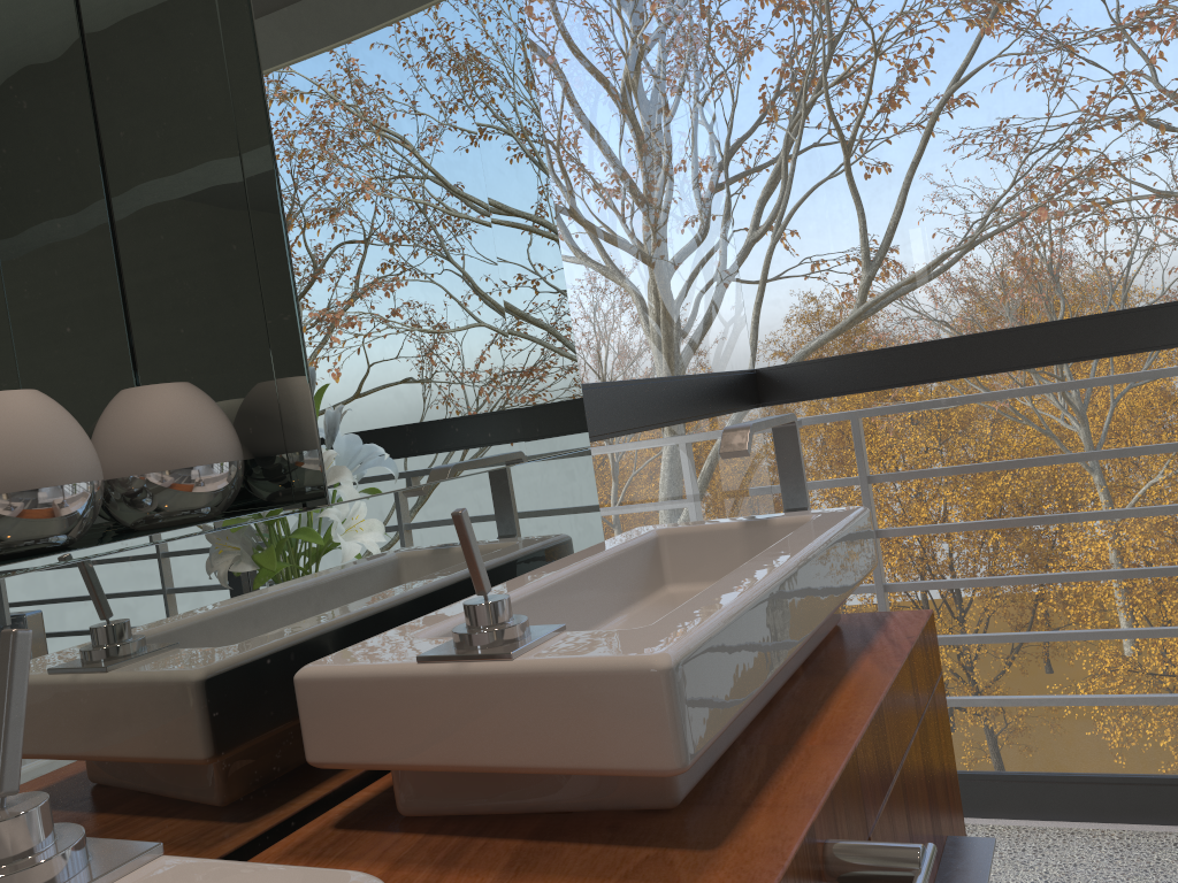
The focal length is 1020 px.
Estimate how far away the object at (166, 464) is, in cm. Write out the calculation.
Opposite edges: (93, 445), (241, 445)
True span: about 14.0 cm
Span in the image = 241 - 93 = 148 px
Depth = focal length * true span / span in the image = 1020 * 14.0 / 148 = 96.5 cm
